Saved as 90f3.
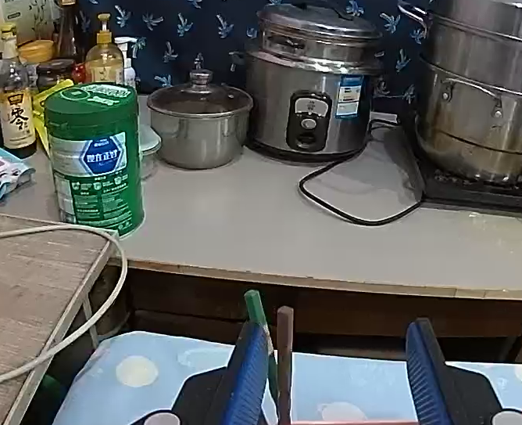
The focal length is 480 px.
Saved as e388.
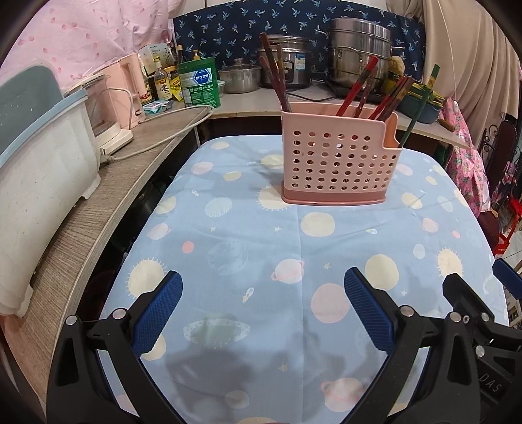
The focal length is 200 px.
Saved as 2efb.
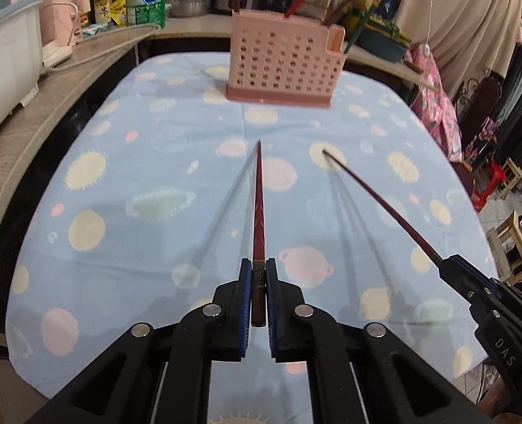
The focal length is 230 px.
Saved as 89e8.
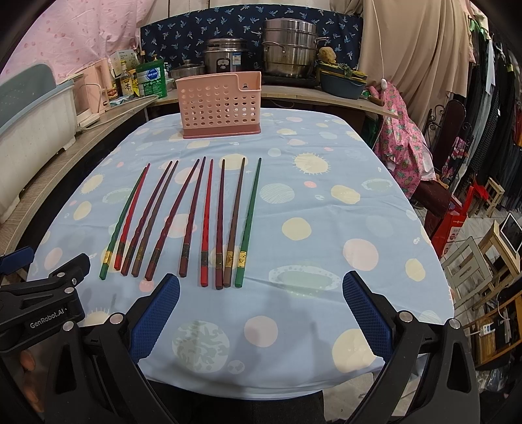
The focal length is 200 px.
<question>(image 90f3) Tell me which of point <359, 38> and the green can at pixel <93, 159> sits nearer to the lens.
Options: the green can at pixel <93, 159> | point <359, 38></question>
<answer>the green can at pixel <93, 159></answer>
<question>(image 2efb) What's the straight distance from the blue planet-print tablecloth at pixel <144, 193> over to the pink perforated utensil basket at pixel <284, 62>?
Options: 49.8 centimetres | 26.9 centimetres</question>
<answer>26.9 centimetres</answer>
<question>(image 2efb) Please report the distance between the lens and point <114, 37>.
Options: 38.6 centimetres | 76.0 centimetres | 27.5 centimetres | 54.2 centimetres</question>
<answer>38.6 centimetres</answer>
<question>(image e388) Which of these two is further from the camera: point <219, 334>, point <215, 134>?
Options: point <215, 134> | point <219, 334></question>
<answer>point <215, 134></answer>
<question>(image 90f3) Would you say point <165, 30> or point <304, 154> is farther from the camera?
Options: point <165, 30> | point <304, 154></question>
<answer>point <165, 30></answer>
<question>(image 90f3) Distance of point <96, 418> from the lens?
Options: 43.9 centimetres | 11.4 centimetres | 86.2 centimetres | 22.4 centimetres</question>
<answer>43.9 centimetres</answer>
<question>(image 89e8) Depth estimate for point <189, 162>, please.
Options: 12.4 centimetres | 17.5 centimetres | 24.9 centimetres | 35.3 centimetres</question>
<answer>35.3 centimetres</answer>
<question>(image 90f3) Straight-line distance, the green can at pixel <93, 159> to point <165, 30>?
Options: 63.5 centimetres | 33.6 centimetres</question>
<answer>63.5 centimetres</answer>
